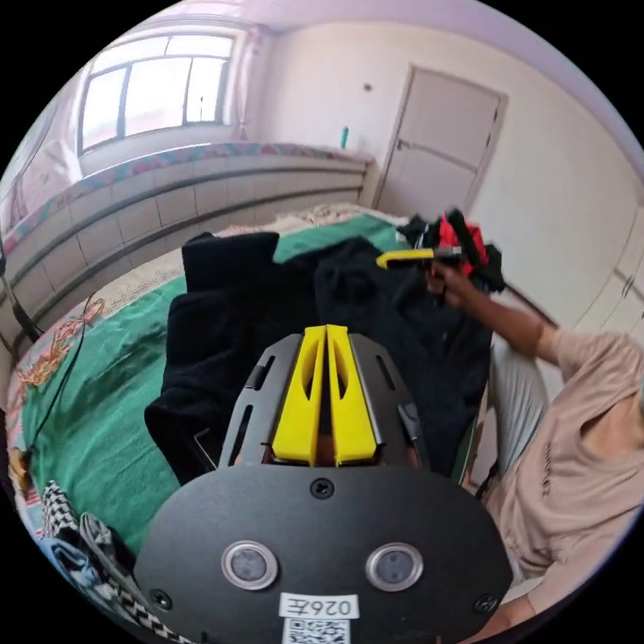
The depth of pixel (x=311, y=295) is 0.56 metres.
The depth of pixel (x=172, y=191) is 0.96 metres.
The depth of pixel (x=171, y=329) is 0.38 metres.
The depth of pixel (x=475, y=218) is 2.04 metres.
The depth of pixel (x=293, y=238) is 0.83 metres.
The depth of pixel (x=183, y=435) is 0.27 metres.
